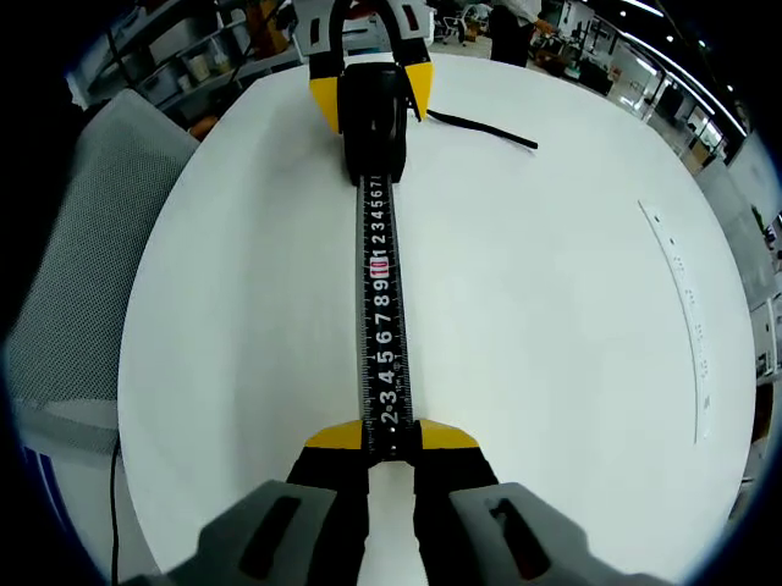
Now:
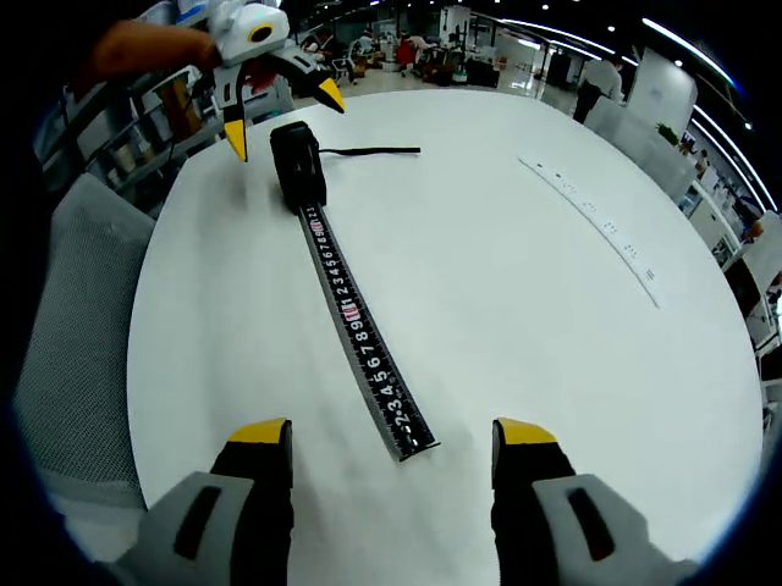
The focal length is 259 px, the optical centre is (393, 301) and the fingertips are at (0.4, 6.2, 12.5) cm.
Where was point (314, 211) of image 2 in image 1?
[380, 178]
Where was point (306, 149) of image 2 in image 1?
[390, 103]
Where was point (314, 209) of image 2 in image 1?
[381, 178]
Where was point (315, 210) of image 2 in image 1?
[382, 178]
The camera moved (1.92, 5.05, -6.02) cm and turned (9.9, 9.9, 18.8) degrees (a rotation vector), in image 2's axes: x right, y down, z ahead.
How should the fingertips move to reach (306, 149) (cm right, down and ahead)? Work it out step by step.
Same point in image 1: (390, 103)
Lens distortion: significant, but it mostly cancels in the depth
With the camera's turn undone = (390, 103) rotated by (-9.9, -9.9, -18.8) degrees = (295, 177)
Disparity in y = 177 - 149 = 28 px
Pixels from centre = 177 - 301 = -124 px
Depth = (focal length * move down - pixels from centre * move ahead) / disparity = (259 * 5.05 - (-124) * (-6.02)) / 28 = (1307.95 - 746.48) / 28 = 561.47 / 28 = 20.1 cm
Right of the camera ~ -8.2 cm
Down from the camera ~ -14.2 cm
Offset = (right, down, depth) - fingertips = (-8.2, -14.2, 20.1) - (0.4, 6.2, 12.5) = (-8.6, -20.4, 7.6) cm
If I closed now, would that point be between the fingertips? no
